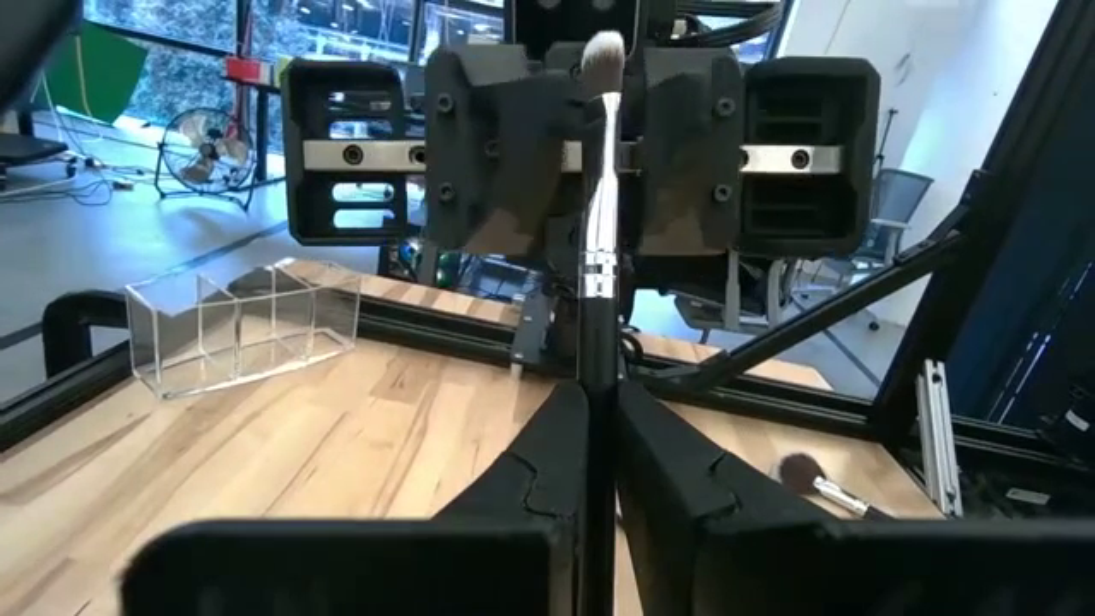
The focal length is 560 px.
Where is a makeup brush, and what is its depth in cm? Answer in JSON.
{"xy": [799, 473], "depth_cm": 50.0}
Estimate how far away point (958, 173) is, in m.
3.378
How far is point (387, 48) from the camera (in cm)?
384.0
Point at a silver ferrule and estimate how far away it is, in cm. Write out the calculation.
Pixel: (603, 211)
Opposite edges: (597, 297), (606, 94)
Size in the image = sqrt((606 - 597)**2 + (297 - 94)**2) = 203 px
True size ~ 3.8 cm
Depth = focal length * true size / size in the image = 560 * 3.8 / 203 = 10.5 cm
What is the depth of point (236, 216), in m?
3.507
